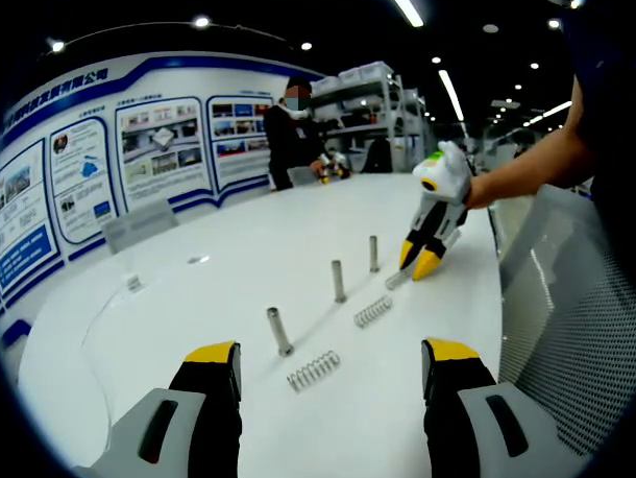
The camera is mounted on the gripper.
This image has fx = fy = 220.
Q1. Which of the person at (x=293, y=130) and the spot at pixel (x=408, y=268) is at the front, depth-wise? Tell me briefly.
A1. The spot at pixel (x=408, y=268) is closest.

Q2. Ranking the spot at pixel (x=347, y=334) and the spot at pixel (x=324, y=98) by distance from the camera, which comes out farther? Tell me briefly.
A2. The spot at pixel (x=324, y=98) sits farther back.

Q3. Kindly provide the distance between the spot at pixel (x=408, y=268) and the person at (x=293, y=130). Tell me briefly.
A3. Close to 145.3 centimetres.

Q4. What's the camera depth reading for the spot at pixel (x=258, y=62)? Tell me briefly.
A4. 213.7 centimetres from the camera.

Q5. Between the spot at pixel (x=446, y=74) and the spot at pixel (x=186, y=230), how far is it? Tell me briefly.
A5. Somewhere around 542.9 centimetres.

Q6. What's the distance to the spot at pixel (x=186, y=230) from the camera position? Tell me briefly.
A6. Maybe 81.7 centimetres.

Q7. Is the spot at pixel (x=346, y=265) located more distant from the camera compared to the spot at pixel (x=446, y=74)? Return a boolean.
A7. false

